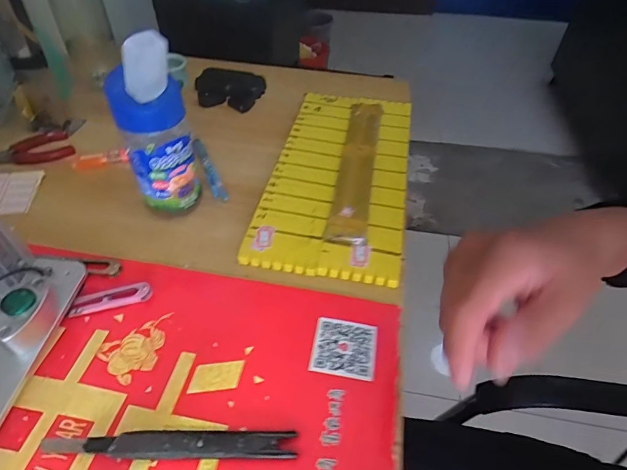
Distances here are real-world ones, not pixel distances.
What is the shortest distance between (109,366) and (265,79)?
505 mm

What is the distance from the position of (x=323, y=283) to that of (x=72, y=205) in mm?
312

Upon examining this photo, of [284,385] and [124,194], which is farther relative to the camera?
[124,194]

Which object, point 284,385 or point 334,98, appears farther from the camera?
point 334,98

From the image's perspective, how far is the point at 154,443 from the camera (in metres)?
0.28

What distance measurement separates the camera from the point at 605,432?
530 millimetres

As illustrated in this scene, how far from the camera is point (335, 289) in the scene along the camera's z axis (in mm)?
388

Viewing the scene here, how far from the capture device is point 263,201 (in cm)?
45.6

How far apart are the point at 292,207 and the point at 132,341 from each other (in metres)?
0.21

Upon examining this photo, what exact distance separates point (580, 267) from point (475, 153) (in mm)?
1475

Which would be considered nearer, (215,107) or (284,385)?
(284,385)

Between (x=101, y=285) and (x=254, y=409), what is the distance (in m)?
0.20

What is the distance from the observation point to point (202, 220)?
44.8 cm

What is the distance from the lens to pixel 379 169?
504 mm

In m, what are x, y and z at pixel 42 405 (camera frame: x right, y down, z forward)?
(-0.204, 0.128, 0.304)

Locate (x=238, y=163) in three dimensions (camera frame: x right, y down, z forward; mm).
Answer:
(-98, -93, 526)

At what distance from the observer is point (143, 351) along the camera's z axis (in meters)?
0.34

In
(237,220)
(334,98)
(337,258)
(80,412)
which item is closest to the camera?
(80,412)

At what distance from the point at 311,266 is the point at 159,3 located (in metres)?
0.67

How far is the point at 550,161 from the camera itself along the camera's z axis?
5.258 feet

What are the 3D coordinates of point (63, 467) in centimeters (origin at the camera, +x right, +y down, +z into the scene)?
(-17.0, 15.8, 27.5)

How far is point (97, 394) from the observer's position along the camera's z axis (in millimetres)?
310

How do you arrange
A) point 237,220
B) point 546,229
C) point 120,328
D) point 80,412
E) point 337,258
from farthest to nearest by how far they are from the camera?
1. point 237,220
2. point 337,258
3. point 120,328
4. point 80,412
5. point 546,229
